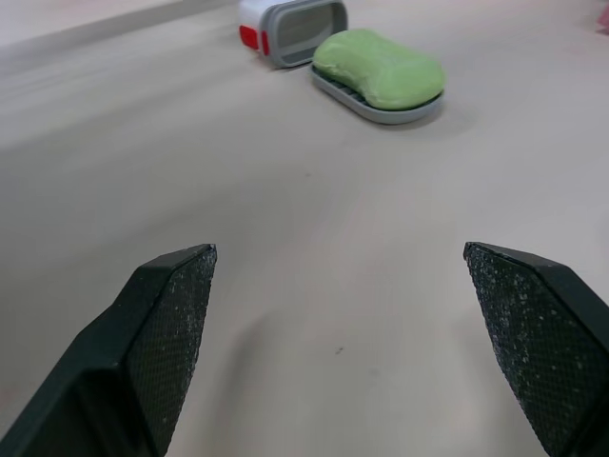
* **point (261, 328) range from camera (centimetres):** 12.2
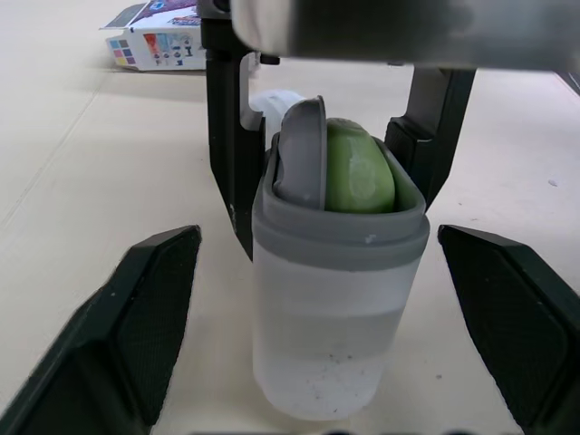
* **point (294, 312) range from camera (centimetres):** 8.6
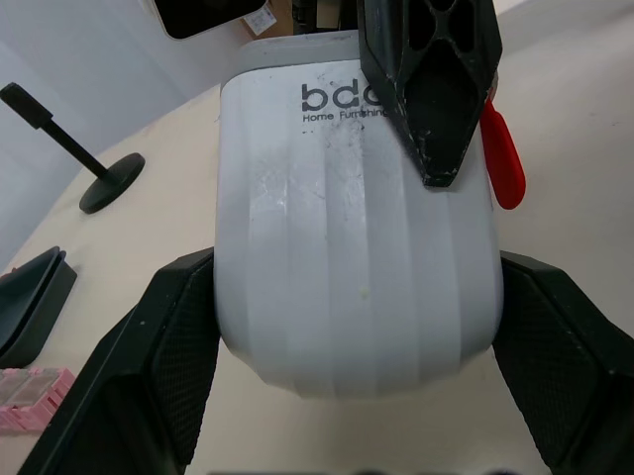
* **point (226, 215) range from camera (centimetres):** 8.1
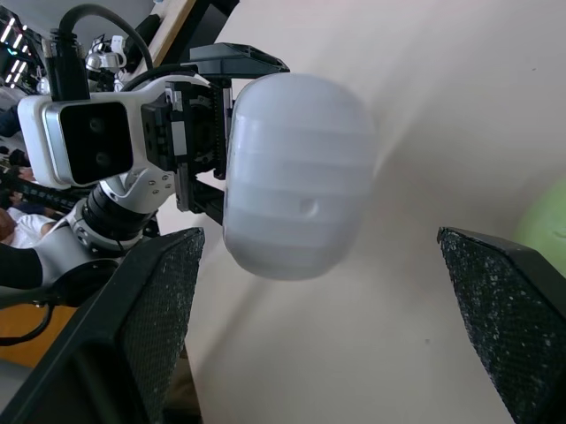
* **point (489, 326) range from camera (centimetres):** 7.7
